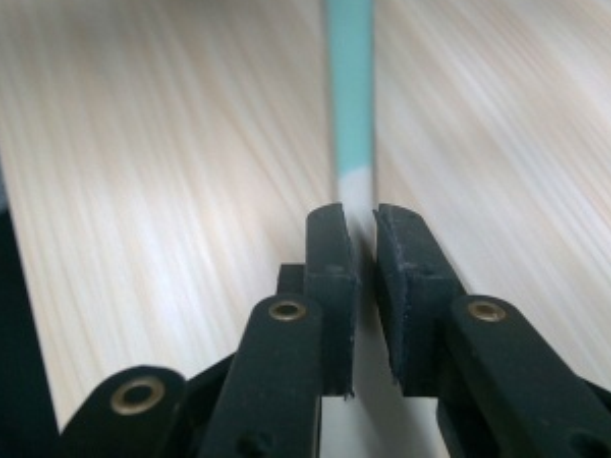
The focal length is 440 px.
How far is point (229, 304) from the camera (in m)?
0.114
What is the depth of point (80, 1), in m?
0.156
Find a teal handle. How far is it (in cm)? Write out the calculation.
Pixel: (341, 55)
Edges: (331, 73), (372, 72)
Span in pixels = sqrt((372 - 331)**2 + (73 - 72)**2) = 41 px
Real span ~ 1.2 cm
Distance from the camera = focal length * real span / span in pixels = 440 * 1.2 / 41 = 12.9 cm
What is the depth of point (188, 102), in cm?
13.6
